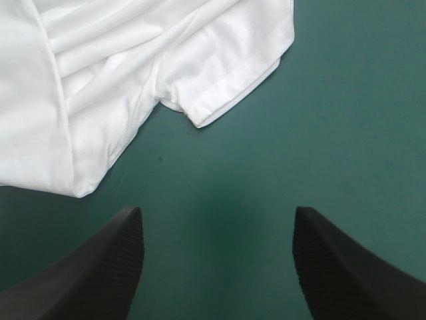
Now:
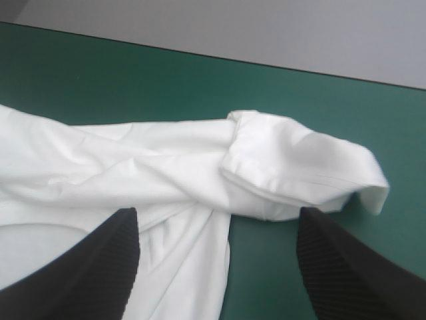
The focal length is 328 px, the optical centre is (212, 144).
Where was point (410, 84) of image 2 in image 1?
out of view
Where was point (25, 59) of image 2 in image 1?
out of view
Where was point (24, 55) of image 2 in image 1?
out of view
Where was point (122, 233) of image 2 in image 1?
on the gripper
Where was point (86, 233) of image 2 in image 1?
[40, 2]
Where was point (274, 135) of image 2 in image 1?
out of view
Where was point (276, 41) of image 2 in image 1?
out of view
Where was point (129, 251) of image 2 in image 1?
on the gripper
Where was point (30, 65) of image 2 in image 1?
out of view
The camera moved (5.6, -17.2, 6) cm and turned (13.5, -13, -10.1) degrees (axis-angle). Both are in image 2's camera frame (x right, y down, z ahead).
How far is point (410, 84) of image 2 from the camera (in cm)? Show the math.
Same point in image 1: out of view, so can't triangulate
Depth by eye ≈ 33.8 cm
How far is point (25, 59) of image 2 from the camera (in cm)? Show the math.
Same point in image 1: out of view, so can't triangulate
Depth by eye ≈ 46.8 cm
